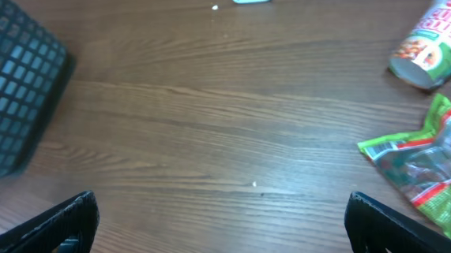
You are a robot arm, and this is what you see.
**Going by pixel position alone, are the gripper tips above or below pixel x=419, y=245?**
Above.

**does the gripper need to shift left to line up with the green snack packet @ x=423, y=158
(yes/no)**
No.

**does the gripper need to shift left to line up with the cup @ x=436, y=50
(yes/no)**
No.

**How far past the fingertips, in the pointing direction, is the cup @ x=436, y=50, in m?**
0.270 metres.

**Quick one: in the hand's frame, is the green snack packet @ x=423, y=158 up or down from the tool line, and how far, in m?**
0.121 metres down.

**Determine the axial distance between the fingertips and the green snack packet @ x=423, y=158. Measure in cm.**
20.3 centimetres.

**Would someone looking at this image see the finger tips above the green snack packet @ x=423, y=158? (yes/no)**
No.

